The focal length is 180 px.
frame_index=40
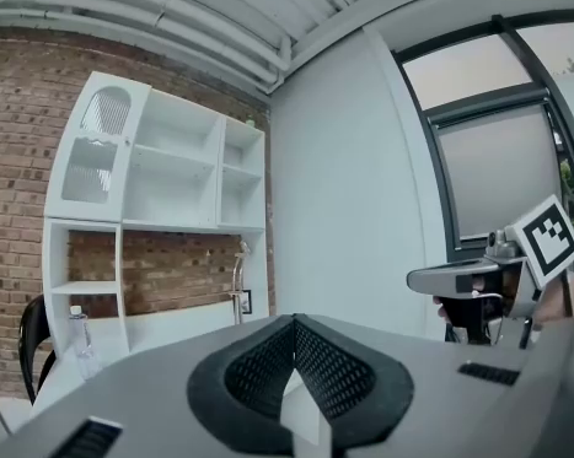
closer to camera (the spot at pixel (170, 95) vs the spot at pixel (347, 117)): The spot at pixel (170, 95)
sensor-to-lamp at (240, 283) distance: 117.6 cm
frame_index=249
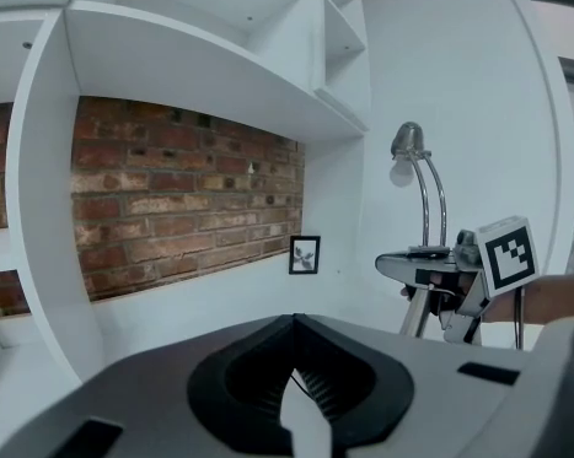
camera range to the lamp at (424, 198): 21.0 cm
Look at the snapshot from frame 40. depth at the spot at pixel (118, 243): 54.5 cm
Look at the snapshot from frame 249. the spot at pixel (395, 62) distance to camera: 41.1 cm
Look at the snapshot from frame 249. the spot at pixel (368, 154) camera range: 53.1 cm
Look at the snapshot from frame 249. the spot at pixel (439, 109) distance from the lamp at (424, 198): 45.2 cm
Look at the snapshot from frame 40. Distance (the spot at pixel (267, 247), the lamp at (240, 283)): 36.3 cm
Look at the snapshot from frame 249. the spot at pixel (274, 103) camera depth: 35.3 cm
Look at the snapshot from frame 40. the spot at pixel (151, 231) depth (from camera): 87.4 cm
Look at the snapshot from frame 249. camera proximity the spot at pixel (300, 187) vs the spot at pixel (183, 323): The spot at pixel (183, 323)
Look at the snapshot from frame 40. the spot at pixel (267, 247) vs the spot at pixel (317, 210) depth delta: 25.3 cm
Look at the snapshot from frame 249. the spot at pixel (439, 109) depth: 39.5 cm
